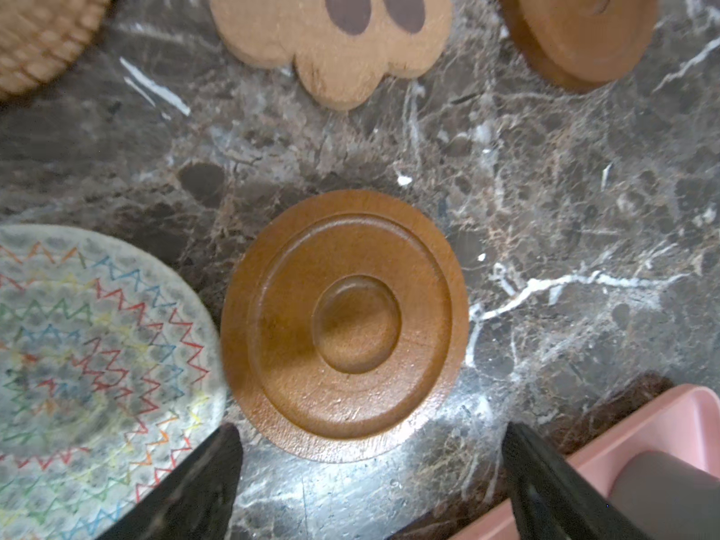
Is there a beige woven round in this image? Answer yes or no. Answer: yes
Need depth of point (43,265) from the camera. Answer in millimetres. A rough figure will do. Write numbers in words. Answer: one hundred three millimetres
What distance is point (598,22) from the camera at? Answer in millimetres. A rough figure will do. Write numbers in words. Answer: one hundred sixty-two millimetres
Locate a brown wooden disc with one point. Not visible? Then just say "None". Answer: (344,322)
